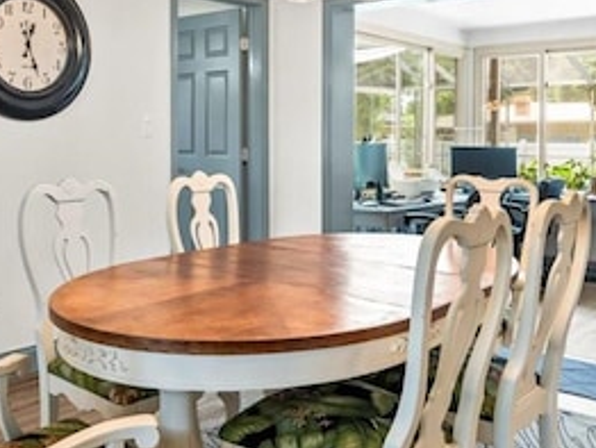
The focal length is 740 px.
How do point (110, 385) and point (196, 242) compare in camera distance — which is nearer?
point (110, 385)

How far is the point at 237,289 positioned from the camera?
205 cm

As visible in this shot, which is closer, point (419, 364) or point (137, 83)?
point (419, 364)

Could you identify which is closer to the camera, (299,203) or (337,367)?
(337,367)

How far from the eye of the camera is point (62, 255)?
8.33 ft

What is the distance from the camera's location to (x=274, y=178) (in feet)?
16.2

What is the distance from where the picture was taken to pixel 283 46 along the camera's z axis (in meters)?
4.81

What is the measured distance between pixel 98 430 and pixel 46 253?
2236 millimetres

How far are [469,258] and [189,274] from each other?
3.07 ft

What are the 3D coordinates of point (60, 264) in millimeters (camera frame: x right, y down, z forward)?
(-819, 136, 2495)

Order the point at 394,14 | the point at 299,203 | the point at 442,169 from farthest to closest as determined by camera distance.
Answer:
the point at 442,169 → the point at 394,14 → the point at 299,203

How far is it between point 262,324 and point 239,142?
10.5ft

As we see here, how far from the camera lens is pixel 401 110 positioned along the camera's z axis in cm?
702

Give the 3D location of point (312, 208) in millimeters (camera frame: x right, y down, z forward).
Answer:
(83, -118, 4859)

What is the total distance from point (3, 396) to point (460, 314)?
112 cm

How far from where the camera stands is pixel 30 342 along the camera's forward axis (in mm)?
3610

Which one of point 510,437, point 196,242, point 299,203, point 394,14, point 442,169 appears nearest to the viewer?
point 510,437

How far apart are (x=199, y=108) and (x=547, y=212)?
325cm

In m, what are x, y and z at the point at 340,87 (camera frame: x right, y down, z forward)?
(0.26, -0.90, 4.77)

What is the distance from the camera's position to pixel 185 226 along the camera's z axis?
4644mm

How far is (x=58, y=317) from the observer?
5.74 ft

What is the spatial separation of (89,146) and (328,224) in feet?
5.56

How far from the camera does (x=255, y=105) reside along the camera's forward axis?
15.7 ft
